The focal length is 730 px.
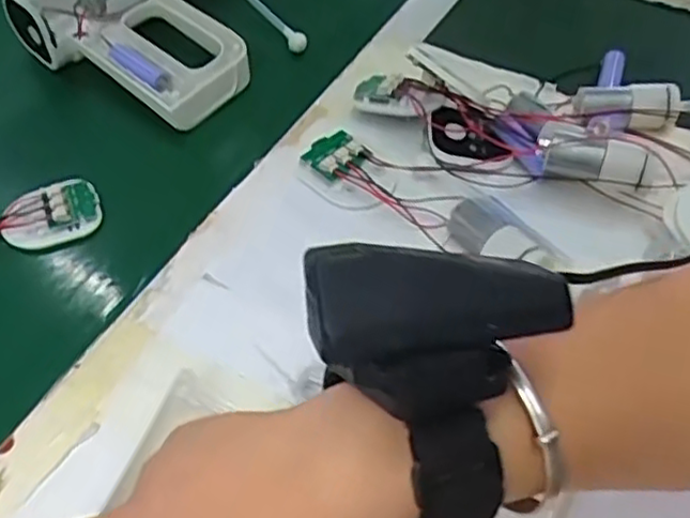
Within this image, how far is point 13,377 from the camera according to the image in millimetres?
443

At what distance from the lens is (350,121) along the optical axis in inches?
18.00

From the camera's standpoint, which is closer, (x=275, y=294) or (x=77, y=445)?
(x=77, y=445)

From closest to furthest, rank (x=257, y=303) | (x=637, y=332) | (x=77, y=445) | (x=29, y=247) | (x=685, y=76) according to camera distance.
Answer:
1. (x=637, y=332)
2. (x=77, y=445)
3. (x=257, y=303)
4. (x=29, y=247)
5. (x=685, y=76)

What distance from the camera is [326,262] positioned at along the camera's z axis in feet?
0.645

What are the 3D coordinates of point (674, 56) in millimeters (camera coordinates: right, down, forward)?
(275, -169, 610)

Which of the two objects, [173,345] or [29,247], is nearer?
[173,345]

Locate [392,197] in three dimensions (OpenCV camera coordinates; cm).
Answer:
(2.6, -3.5, 41.1)

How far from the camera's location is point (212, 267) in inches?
15.30

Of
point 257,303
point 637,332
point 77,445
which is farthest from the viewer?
point 257,303

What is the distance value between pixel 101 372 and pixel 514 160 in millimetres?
256

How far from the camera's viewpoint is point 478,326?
7.58 inches

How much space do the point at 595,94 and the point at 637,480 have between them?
0.907ft

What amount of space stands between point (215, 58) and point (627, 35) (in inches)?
13.51

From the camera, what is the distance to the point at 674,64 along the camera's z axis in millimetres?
622

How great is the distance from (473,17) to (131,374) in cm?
51.9

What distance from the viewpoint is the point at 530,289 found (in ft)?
0.652

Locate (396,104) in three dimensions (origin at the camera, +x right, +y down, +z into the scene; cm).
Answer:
(3.2, -9.5, 45.0)

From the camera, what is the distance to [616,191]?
1.316 feet

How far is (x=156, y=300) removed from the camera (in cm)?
38.3

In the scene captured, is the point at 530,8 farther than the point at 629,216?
Yes

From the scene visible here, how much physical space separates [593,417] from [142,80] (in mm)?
381

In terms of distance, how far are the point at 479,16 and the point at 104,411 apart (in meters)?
0.538
